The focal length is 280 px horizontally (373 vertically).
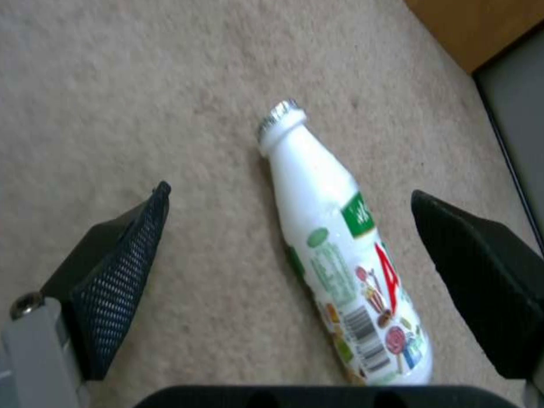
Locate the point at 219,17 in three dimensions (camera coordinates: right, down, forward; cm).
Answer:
(-4.1, -10.9, 21.9)

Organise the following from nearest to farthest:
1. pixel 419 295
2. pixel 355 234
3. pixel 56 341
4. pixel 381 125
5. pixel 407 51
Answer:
pixel 56 341 < pixel 355 234 < pixel 419 295 < pixel 381 125 < pixel 407 51

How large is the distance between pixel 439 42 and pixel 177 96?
0.640 m

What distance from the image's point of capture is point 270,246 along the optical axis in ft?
0.617

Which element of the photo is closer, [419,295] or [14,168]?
[14,168]

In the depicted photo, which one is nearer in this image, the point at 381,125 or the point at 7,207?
the point at 7,207

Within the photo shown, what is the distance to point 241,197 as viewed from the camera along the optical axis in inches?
7.29

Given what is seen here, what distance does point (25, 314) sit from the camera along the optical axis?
6.2cm

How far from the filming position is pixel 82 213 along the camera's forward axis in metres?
0.131

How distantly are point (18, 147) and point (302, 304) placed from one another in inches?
6.45

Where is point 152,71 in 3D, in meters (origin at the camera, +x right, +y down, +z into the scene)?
(-0.073, -0.061, 0.171)

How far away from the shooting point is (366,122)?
31.2cm

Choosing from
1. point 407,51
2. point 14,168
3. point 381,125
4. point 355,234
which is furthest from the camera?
point 407,51

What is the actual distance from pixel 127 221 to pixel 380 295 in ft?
0.436

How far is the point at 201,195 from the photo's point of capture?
0.169 metres

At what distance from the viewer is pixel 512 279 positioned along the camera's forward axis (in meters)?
0.075

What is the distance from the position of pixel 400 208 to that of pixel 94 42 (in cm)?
28.7

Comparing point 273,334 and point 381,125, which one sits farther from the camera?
point 381,125

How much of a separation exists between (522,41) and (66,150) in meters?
0.917

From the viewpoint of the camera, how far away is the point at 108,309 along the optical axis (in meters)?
0.077

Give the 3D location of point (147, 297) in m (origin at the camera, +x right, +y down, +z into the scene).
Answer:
(-0.061, 0.034, 0.137)

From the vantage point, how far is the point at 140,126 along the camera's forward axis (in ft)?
0.518

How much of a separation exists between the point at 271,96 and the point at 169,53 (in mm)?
81
